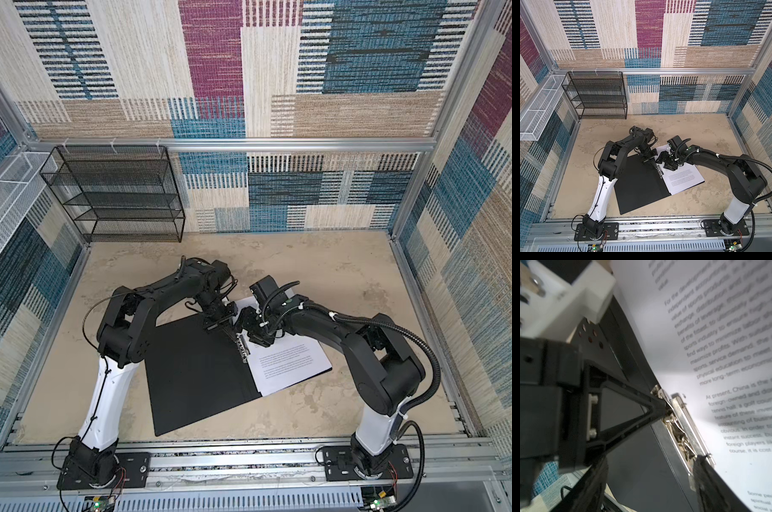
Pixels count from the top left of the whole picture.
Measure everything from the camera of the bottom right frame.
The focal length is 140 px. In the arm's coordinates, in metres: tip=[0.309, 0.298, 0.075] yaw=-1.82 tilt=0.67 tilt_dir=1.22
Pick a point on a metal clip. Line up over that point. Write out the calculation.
Metal clip: pixel (687, 430)
Going straight down, the gripper lands at: (685, 422)
Offset right in the image ≈ 0.003 m
Offset up in the image ≈ -0.007 m
Image right, in the arm's axes = (cos(yaw), sin(yaw)) = (cos(-1.82), sin(-1.82)) = (-0.247, -0.969)
Image up, in the arm's axes = (-sin(yaw), cos(yaw)) = (0.969, -0.247)
Move = offset right × image right + offset up × image up = 0.003 × (-0.247, -0.969) + (-0.007) × (0.969, -0.247) = (-0.008, -0.001) m
Goal = tip + move = (0.309, 0.298) + (-0.008, -0.001) = (0.301, 0.297) m
Distance to move = √((-0.008)² + (-0.001)²) = 0.008 m
Lined up before the move (within 0.02 m)? 0.008 < 0.02, so yes
